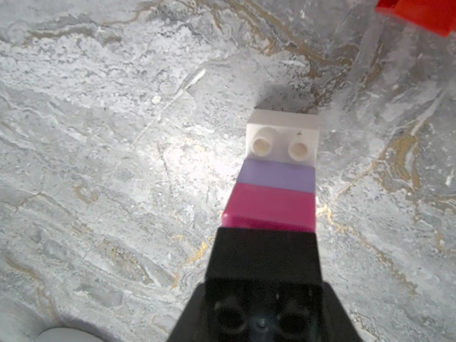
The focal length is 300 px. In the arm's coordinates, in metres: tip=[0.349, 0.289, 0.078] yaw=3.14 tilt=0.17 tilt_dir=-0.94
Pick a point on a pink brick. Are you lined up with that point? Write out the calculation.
Pink brick: pixel (270, 205)
Where the gripper would land: (268, 301)
Gap right in the picture ≈ -0.002 m
Gap up in the picture ≈ 0.019 m
Picture right, in the arm's axes = (cos(yaw), sin(yaw)) = (cos(3.14), sin(3.14)) = (-1.000, 0.002)
Picture up, in the arm's axes = (-sin(yaw), cos(yaw)) = (-0.002, -1.000)
Move = gap right × picture right + gap up × picture up = -0.002 × (-1.000, 0.002) + 0.019 × (-0.002, -1.000) = (0.002, -0.019) m
New position = tip + move = (0.349, 0.289) + (0.002, -0.019) = (0.351, 0.270) m
Distance to move = √(0.002² + (-0.019)²) = 0.019 m
Lined up (within 0.02 m)? 0.019 < 0.02, so yes
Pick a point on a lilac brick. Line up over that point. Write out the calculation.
Lilac brick: pixel (276, 173)
Where the gripper would land: (268, 301)
Gap right in the picture ≈ -0.001 m
Gap up in the picture ≈ 0.022 m
Picture right, in the arm's axes = (cos(yaw), sin(yaw)) = (cos(3.14), sin(3.14)) = (-1.000, 0.002)
Picture up, in the arm's axes = (-sin(yaw), cos(yaw)) = (-0.002, -1.000)
Move = gap right × picture right + gap up × picture up = -0.001 × (-1.000, 0.002) + 0.022 × (-0.002, -1.000) = (0.001, -0.022) m
New position = tip + move = (0.349, 0.289) + (0.001, -0.022) = (0.350, 0.267) m
Distance to move = √(0.001² + (-0.022)²) = 0.022 m
Lined up already (within 0.02 m)? 0.022 ≥ 0.02, so no
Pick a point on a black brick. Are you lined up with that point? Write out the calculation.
Black brick: pixel (263, 261)
Where the gripper would land: (268, 301)
Gap right in the picture ≈ -0.001 m
Gap up in the picture ≈ 0.016 m
Picture right, in the arm's axes = (cos(yaw), sin(yaw)) = (cos(3.14), sin(3.14)) = (-1.000, 0.002)
Picture up, in the arm's axes = (-sin(yaw), cos(yaw)) = (-0.002, -1.000)
Move = gap right × picture right + gap up × picture up = -0.001 × (-1.000, 0.002) + 0.016 × (-0.002, -1.000) = (0.001, -0.016) m
New position = tip + move = (0.349, 0.289) + (0.001, -0.016) = (0.350, 0.273) m
Distance to move = √(0.001² + (-0.016)²) = 0.016 m
Lined up (within 0.02 m)? 0.016 < 0.02, so yes
